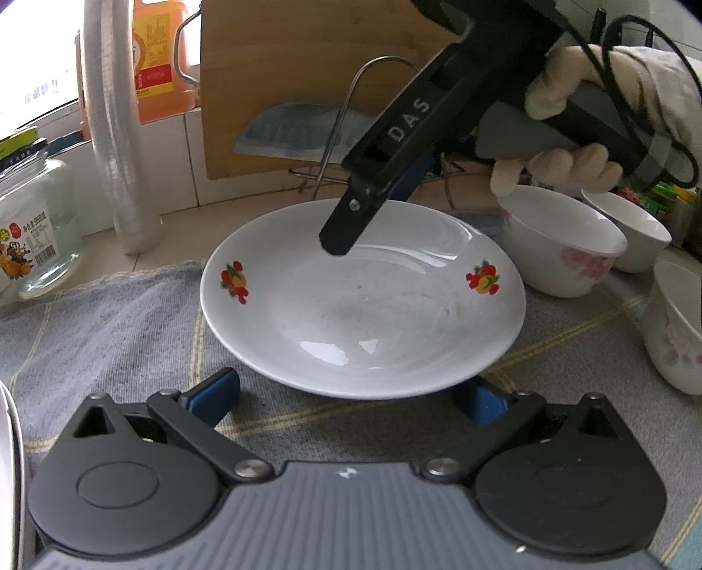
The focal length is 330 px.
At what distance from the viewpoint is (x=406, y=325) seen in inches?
7.03

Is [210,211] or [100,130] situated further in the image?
[210,211]

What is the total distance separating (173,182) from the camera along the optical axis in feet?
0.996

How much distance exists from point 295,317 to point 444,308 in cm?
8.8

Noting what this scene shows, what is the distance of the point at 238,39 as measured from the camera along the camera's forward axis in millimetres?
199

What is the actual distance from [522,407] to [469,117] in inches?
5.15

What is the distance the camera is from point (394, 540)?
41 millimetres

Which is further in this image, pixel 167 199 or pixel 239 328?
pixel 167 199

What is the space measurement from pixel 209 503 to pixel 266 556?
16 millimetres

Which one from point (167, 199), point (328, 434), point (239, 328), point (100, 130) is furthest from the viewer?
point (167, 199)

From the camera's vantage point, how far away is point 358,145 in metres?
0.112

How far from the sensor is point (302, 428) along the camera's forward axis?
132 millimetres

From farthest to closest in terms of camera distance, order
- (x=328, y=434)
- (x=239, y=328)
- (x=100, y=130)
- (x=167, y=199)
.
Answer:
(x=167, y=199), (x=100, y=130), (x=239, y=328), (x=328, y=434)

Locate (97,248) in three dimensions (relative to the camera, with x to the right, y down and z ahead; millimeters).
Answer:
(-264, -47, 263)

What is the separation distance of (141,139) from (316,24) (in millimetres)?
184

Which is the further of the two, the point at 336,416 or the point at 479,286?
the point at 479,286

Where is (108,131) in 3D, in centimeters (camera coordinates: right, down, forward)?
(-19.6, -13.2, 18.4)

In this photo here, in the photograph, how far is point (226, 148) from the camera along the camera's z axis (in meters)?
0.231

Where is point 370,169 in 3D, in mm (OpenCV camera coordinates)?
(7, -45, 113)

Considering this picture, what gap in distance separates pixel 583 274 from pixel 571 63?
13.6 cm

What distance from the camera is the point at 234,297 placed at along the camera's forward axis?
173 millimetres

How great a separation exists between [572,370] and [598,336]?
0.161 feet

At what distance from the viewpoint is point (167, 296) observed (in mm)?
197
